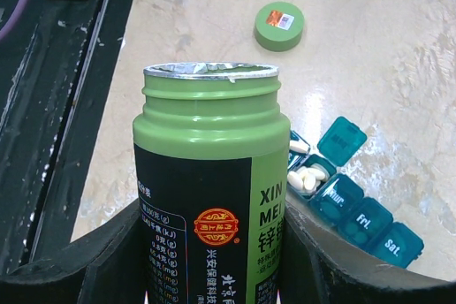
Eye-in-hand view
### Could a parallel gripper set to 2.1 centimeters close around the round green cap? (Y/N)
N

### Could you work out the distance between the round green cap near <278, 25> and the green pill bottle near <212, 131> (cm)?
29.6 centimeters

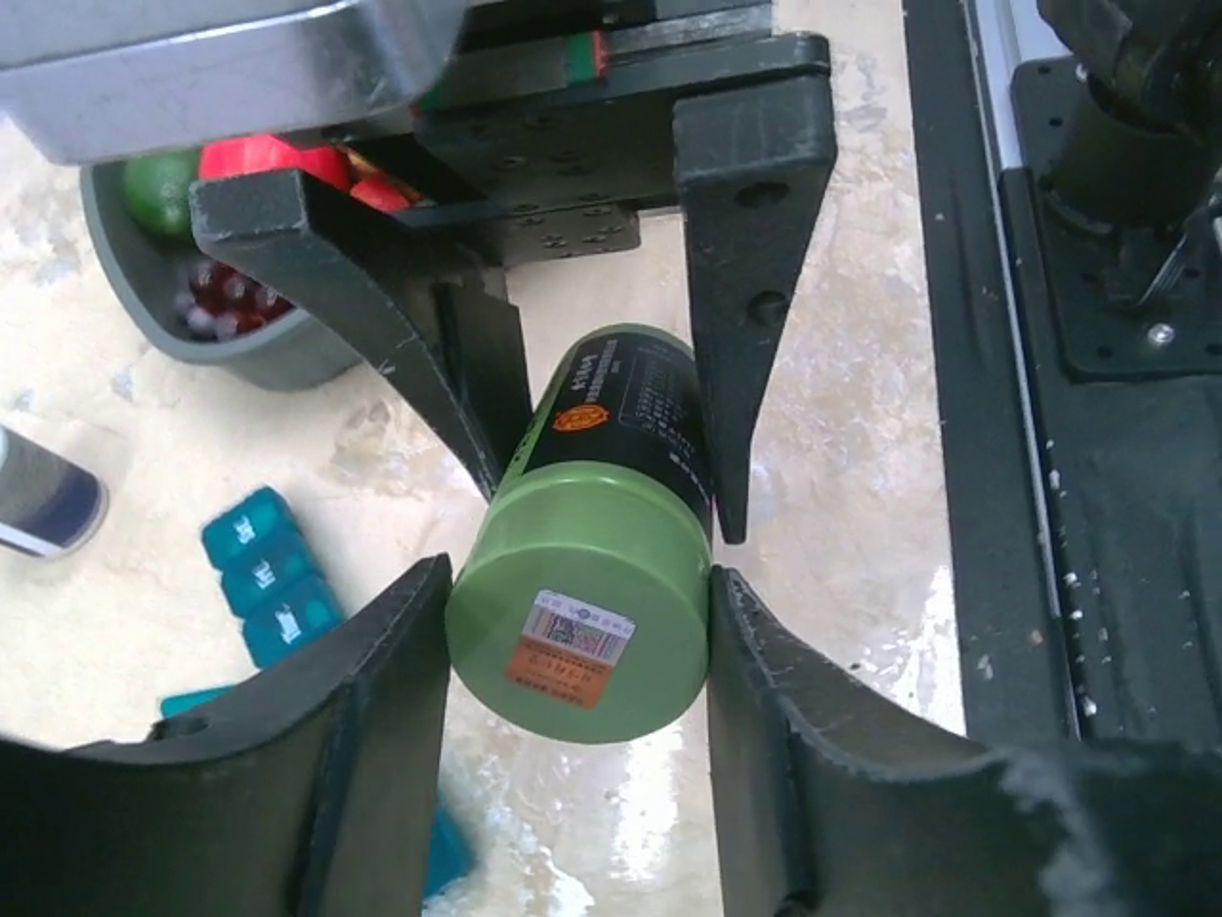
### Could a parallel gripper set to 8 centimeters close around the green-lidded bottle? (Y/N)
Y

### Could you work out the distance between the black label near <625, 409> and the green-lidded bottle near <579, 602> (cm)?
5.3 centimeters

